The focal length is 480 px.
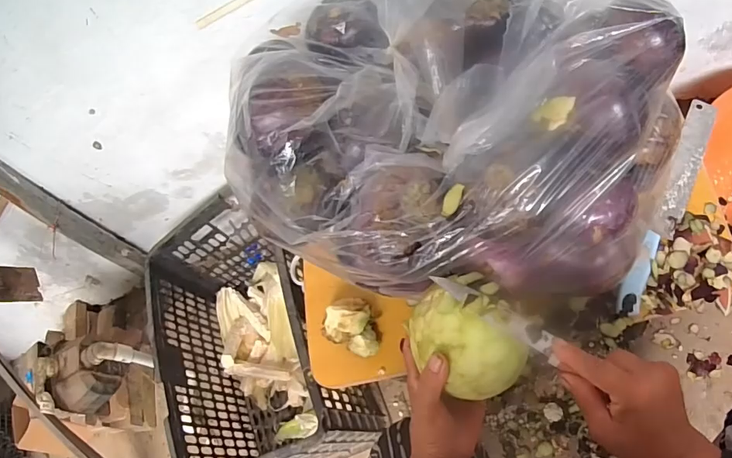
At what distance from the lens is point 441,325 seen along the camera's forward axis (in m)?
0.368

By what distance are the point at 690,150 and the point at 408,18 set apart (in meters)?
0.412

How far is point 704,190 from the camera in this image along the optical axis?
499mm

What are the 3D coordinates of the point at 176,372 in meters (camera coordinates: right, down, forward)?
(-0.376, 0.243, 0.823)

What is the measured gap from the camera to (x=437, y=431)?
0.368 metres

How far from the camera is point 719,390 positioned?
0.613m

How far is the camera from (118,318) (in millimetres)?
1228

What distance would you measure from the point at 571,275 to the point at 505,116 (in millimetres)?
202

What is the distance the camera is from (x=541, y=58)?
36.8 centimetres

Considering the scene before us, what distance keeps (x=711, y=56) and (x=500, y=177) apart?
705 millimetres

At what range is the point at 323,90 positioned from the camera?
458 millimetres

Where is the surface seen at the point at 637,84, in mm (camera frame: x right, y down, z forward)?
(218, -131, 343)

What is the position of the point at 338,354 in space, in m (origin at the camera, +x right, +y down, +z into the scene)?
(-0.041, 0.163, 0.624)

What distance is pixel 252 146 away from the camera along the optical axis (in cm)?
41.0

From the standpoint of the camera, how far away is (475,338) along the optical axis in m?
0.351

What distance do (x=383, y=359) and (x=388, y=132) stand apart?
31.2 centimetres
